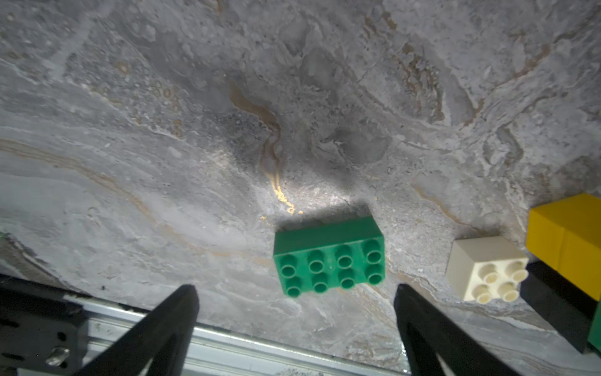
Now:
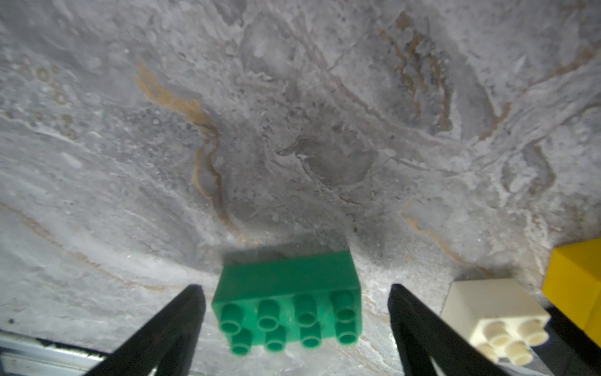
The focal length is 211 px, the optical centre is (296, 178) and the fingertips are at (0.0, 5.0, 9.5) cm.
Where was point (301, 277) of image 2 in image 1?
[338, 234]
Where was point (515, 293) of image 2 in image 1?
[502, 244]
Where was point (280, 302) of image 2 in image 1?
[324, 251]
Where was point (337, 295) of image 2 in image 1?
[367, 244]
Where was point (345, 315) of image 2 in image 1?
[373, 258]
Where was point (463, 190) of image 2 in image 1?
[455, 164]
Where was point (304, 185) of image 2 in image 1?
[339, 165]
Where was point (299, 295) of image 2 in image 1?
[339, 246]
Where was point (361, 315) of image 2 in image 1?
[384, 261]
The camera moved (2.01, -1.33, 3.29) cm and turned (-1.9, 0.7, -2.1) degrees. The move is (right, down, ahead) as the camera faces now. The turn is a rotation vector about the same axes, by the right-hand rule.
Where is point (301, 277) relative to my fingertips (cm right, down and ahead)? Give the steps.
Match in image 1: (338, 234)
Lens distortion: small
Without the rotation = (338, 234) rotated by (1.9, -0.7, 2.1) degrees = (333, 228)
Parallax in y = 228 - 277 = -49 px
Pixels from centre = 228 - 178 = 50 px
Depth = (focal length × move down - pixels from centre × move ahead) / parallax = (211 × (-1.33) - 50 × 3.29) / (-49) = (-280.63 - 164.5) / (-49) = -445.13 / (-49) = 9.1 cm
Right of the camera ≈ 0.2 cm
Down from the camera ≈ 4.0 cm
From the fingertips = (right, down, depth) - fingertips = (0.2, 4.0, 9.1) - (0.0, 5.0, 9.5) = (0.2, -1.0, -0.4) cm
If I closed now, would that point be between the fingertips? maybe
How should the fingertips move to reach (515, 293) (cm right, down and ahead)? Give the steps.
Match in image 1: (502, 244)
Lens distortion: small
Without the rotation = (502, 244) rotated by (1.9, -0.7, 2.1) degrees = (493, 243)
Parallax in y = 243 - 293 = -50 px
Pixels from centre = 243 - 178 = 65 px
Depth = (focal length × move down - pixels from centre × move ahead) / parallax = (211 × (-1.33) - 65 × 3.29) / (-50) = (-280.63 - 213.85) / (-50) = -494.48 / (-50) = 9.9 cm
Right of the camera ≈ 10.4 cm
Down from the camera ≈ 5.1 cm
From the fingertips = (right, down, depth) - fingertips = (10.4, 5.1, 9.9) - (0.0, 5.0, 9.5) = (10.4, 0.1, 0.4) cm
If I closed now, would that point be between the fingertips? no
